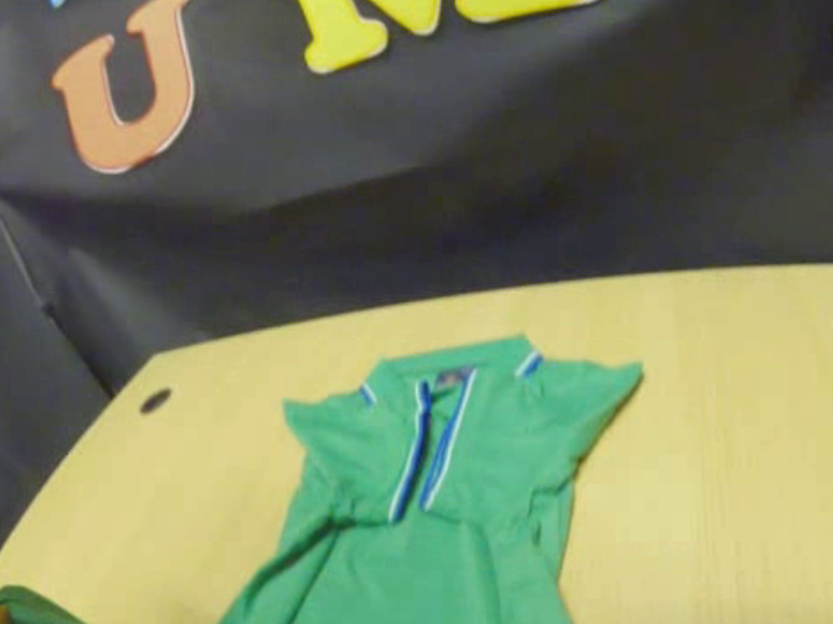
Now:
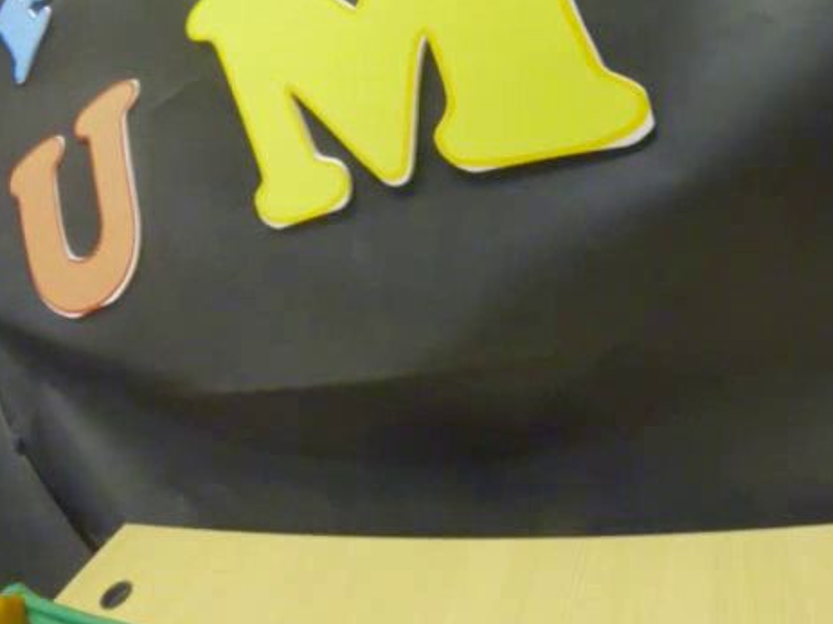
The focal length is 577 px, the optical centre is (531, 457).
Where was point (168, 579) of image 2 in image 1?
[201, 381]
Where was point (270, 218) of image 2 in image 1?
[317, 66]
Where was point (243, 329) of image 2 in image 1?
[287, 151]
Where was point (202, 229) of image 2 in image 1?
[252, 83]
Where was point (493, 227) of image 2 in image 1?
[494, 55]
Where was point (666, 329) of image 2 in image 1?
[622, 120]
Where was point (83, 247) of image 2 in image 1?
[134, 113]
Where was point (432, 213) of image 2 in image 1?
[449, 50]
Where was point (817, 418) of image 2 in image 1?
[742, 184]
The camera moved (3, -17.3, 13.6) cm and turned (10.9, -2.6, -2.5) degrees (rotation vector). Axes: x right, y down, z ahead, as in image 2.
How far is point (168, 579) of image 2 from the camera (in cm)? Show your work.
Same point in image 1: (201, 381)
Lens distortion: too large to triangulate
Depth by eye ~ 55.7 cm
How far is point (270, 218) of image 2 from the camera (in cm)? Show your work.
Same point in image 1: (317, 66)
Lens distortion: too large to triangulate
Depth by eye ~ 41.8 cm
